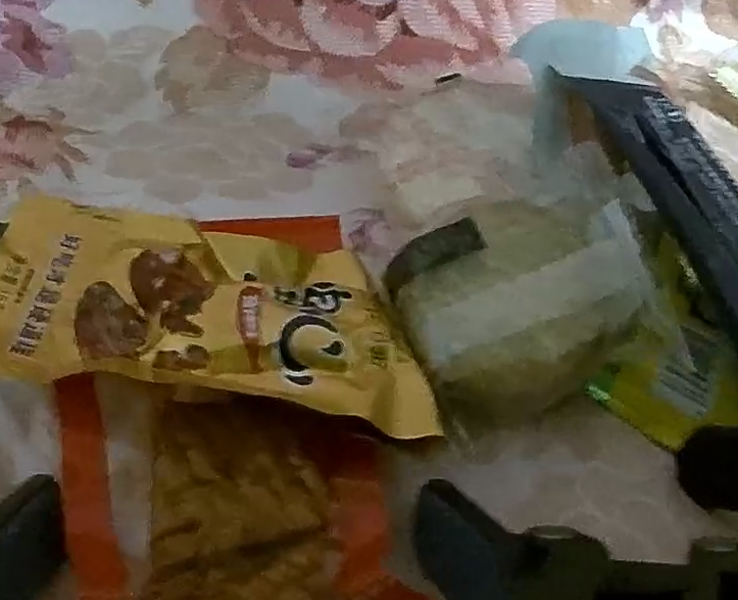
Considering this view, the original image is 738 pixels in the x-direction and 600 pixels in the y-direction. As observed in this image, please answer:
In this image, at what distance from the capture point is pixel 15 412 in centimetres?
15.6

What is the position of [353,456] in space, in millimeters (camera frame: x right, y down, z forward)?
(-3, 31, 148)

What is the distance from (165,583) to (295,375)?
0.047m

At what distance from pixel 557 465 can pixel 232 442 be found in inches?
3.09

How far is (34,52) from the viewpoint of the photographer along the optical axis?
0.840 ft

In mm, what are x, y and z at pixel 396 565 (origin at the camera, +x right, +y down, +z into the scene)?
(6, 49, 135)

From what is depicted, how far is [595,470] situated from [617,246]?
5.3cm

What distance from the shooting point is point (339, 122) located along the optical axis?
0.256 meters

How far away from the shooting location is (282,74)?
27.1 cm

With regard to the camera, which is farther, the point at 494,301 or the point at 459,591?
the point at 494,301

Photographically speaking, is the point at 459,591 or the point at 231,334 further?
the point at 231,334

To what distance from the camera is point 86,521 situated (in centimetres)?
12.7

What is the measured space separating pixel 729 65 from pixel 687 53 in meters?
0.044

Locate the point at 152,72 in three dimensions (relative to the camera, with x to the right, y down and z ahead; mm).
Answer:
(-78, -85, 266)

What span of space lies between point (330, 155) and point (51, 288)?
0.374ft

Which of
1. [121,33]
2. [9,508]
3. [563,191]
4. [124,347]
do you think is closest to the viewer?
[9,508]

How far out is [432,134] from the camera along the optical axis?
0.730ft

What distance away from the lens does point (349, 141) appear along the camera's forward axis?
0.817 feet

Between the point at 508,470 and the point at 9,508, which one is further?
the point at 508,470

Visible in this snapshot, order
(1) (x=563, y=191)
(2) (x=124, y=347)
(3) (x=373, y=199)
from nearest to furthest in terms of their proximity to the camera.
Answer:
(2) (x=124, y=347) → (1) (x=563, y=191) → (3) (x=373, y=199)

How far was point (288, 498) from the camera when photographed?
137 mm

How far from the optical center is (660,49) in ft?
1.052

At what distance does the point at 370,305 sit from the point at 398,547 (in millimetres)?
58
